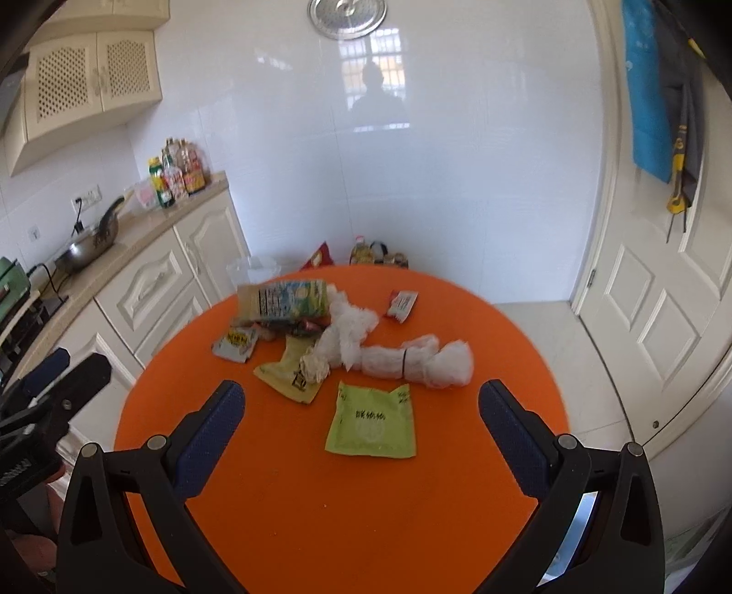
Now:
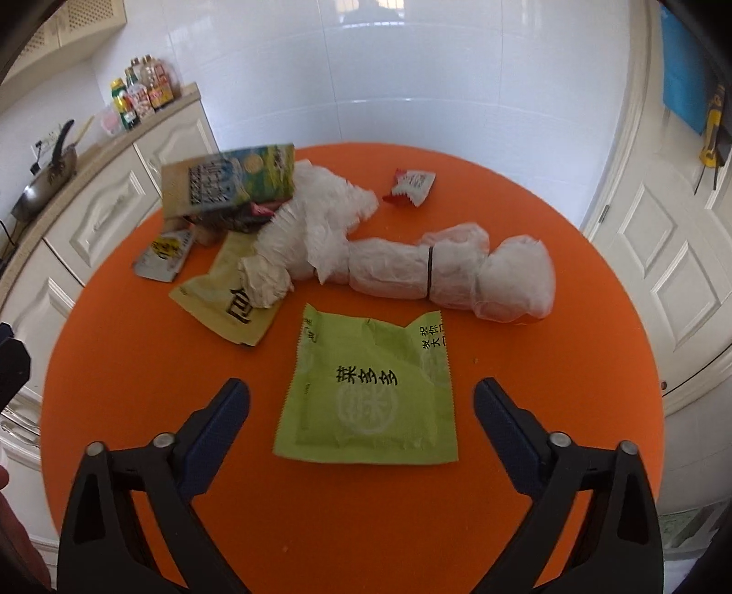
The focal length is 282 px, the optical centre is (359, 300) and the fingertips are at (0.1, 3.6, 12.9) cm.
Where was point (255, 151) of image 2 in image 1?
[303, 285]
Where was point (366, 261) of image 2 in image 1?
[370, 359]
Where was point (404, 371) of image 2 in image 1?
[389, 413]
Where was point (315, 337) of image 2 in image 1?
[344, 397]
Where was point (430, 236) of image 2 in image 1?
[406, 343]
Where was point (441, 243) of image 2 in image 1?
[411, 348]
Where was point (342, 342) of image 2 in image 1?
[358, 399]
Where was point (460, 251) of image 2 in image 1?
[420, 352]
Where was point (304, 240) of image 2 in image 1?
[339, 349]
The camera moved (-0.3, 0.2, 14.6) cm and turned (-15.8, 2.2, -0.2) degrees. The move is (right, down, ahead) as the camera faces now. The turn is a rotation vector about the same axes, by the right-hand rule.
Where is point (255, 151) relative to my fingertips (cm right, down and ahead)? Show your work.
Same point in image 1: (303, 285)
Lens distortion: too large to triangulate
Depth by eye ≈ 19.2 cm
Right of the camera ≈ -8.3 cm
Down from the camera ≈ -11.9 cm
From the fingertips = (right, down, depth) - fingertips = (-8.3, -11.9, 19.2) - (0.1, 3.6, 12.9) = (-8.4, -15.5, 6.3) cm
Between the fingers? no
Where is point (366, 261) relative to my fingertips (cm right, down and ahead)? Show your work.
Same point in image 1: (370, 359)
Lens distortion: too large to triangulate
Depth by eye ≈ 15.6 cm
Right of the camera = (x - centre x) × depth / focal length = (366 - 359) × 15.6 / 282 = 0.4 cm
Down from the camera = (y - centre y) × depth / focal length = (261 - 300) × 15.6 / 282 = -2.2 cm
From the fingertips = (right, down, depth) - fingertips = (0.4, -2.2, 15.6) - (0.1, 3.6, 12.9) = (0.3, -5.8, 2.7) cm
Between the fingers? no
